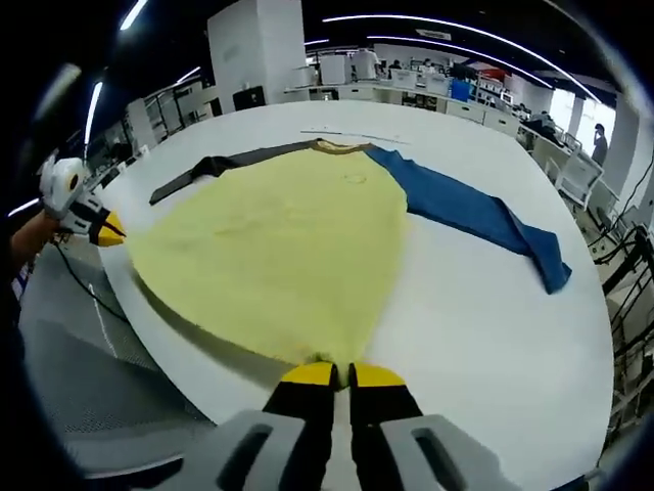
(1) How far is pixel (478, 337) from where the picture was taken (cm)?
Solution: 15cm
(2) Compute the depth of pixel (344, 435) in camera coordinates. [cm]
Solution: 11cm
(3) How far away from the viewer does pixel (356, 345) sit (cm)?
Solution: 14cm
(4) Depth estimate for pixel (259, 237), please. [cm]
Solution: 22cm
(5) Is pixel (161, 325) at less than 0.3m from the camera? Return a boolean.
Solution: true
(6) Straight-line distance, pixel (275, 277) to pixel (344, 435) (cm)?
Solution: 14cm
